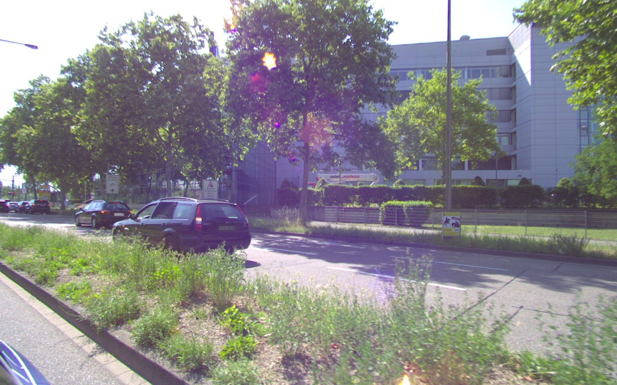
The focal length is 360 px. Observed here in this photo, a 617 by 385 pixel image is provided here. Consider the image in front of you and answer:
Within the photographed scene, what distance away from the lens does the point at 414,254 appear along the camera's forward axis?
11048 millimetres

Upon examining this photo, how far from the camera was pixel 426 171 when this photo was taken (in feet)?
201

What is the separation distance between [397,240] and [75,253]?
10.4 meters

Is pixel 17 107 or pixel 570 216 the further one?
pixel 17 107

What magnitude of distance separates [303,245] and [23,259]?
7995 millimetres

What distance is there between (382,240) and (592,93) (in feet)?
29.0

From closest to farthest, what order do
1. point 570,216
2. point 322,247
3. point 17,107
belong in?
point 322,247 < point 570,216 < point 17,107

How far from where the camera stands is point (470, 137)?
3469cm

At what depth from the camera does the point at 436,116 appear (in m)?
37.9

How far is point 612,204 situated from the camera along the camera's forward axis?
27930mm

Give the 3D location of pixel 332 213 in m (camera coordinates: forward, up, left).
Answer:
(28.96, -1.65, -2.01)

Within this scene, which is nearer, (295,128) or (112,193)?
(295,128)

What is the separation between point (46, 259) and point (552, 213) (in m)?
31.1

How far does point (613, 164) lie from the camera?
74.0ft

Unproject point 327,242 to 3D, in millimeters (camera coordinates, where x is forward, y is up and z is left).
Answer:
(14541, -1998, -773)

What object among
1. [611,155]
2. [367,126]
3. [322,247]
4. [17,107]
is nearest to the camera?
[322,247]

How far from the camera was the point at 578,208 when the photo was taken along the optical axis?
28198mm

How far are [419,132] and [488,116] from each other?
6671 mm

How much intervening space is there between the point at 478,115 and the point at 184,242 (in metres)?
36.7

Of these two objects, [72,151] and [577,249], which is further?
[72,151]

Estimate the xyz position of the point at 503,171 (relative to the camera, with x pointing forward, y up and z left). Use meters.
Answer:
(52.64, 3.02, -28.85)

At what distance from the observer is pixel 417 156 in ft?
110

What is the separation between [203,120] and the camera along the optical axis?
25373mm
